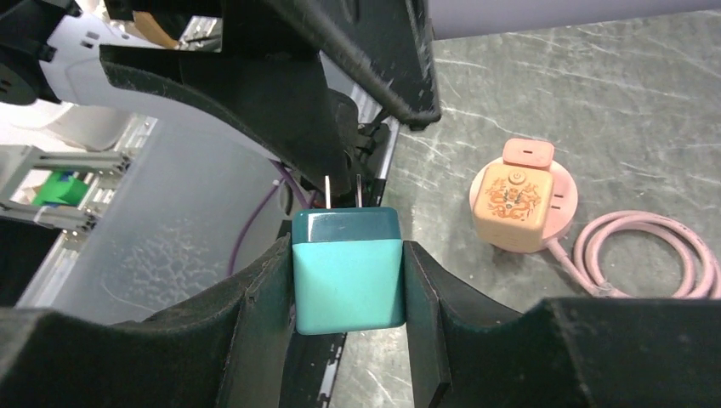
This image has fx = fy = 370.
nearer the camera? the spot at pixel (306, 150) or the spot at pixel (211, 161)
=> The spot at pixel (306, 150) is nearer the lens.
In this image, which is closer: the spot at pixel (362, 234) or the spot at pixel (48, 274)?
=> It looks like the spot at pixel (362, 234) is nearer.
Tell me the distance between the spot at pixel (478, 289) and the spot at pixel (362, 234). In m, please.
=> Estimated: 0.271 metres.
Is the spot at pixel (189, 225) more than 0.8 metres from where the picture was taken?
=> No.
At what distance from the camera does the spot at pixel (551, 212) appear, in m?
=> 0.347 metres from the camera.
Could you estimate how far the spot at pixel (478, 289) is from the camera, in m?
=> It's 0.367 metres away.
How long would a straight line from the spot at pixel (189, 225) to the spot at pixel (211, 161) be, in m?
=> I'd say 0.114 metres.
